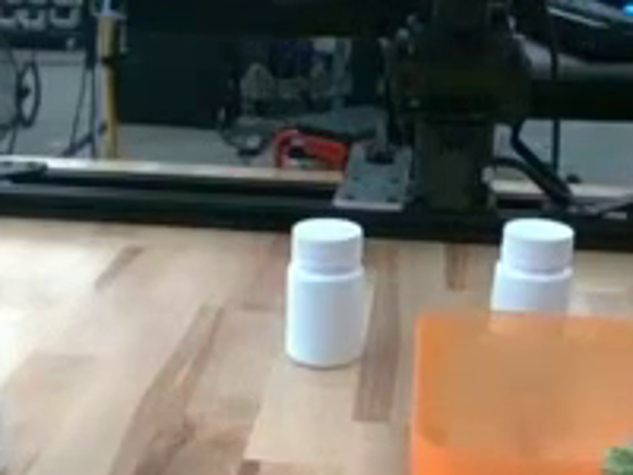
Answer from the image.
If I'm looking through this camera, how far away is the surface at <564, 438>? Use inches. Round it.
15 inches or so.
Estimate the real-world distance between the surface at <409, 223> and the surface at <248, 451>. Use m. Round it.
approx 0.30 meters
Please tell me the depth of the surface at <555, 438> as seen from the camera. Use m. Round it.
Roughly 0.38 meters.
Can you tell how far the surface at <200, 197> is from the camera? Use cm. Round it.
73 centimeters from the camera.
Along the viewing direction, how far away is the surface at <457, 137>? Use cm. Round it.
Its depth is about 71 centimeters.
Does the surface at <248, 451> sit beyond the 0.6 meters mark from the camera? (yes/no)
no
